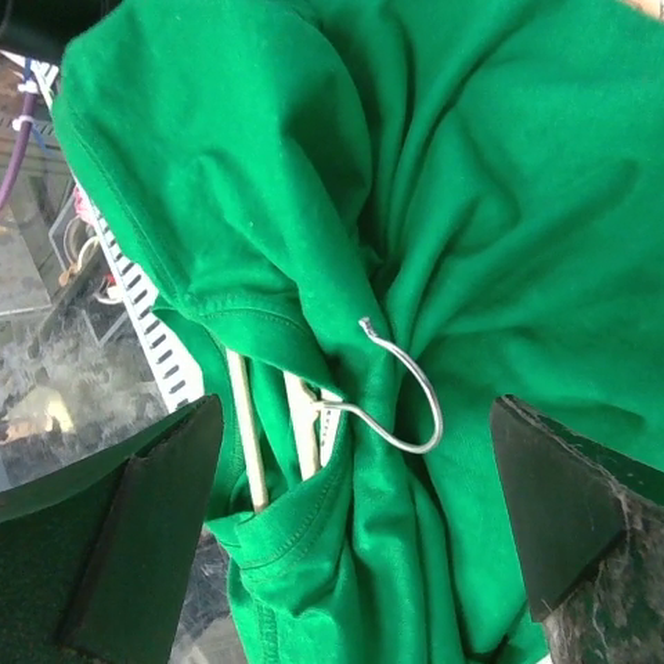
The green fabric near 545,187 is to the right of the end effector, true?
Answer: yes
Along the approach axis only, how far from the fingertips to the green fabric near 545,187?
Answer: approximately 8.8cm
